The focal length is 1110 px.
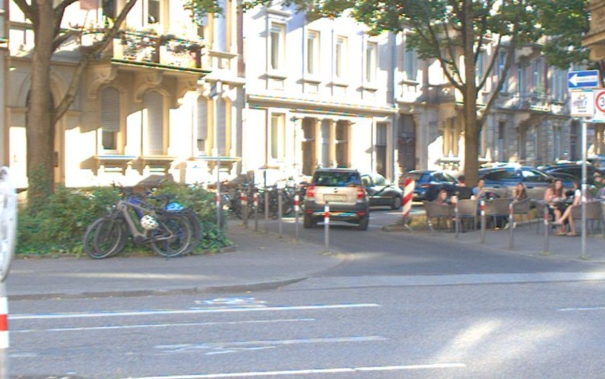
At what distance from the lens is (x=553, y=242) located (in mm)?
23754

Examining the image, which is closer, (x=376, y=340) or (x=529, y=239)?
(x=376, y=340)

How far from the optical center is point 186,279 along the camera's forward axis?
16.3 metres

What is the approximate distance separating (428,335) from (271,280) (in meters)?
5.73

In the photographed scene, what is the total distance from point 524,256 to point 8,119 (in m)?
16.7

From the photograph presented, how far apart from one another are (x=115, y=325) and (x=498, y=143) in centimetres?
5398

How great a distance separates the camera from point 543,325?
11.4 meters

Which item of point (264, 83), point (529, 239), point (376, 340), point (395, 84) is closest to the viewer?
point (376, 340)

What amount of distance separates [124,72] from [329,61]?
13.2 metres

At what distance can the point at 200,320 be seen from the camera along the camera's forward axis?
1189 cm

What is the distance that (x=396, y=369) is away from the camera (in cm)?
852

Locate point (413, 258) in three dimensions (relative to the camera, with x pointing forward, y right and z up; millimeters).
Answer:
(20065, 1990, -1181)

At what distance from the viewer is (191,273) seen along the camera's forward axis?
665 inches

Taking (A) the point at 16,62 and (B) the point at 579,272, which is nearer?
(B) the point at 579,272

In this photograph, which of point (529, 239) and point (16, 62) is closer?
point (529, 239)

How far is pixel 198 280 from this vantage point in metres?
16.2

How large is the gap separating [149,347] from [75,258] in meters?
9.05

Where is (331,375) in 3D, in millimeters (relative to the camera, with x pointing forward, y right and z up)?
(8181, 209, -1304)

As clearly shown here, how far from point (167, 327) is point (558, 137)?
62.9 metres

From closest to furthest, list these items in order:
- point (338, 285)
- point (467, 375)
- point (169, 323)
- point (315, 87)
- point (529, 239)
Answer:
point (467, 375), point (169, 323), point (338, 285), point (529, 239), point (315, 87)

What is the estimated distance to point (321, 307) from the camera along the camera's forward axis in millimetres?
13250

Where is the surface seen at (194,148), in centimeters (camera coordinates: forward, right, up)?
(3891, -379, 138)

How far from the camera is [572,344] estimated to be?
10.00m
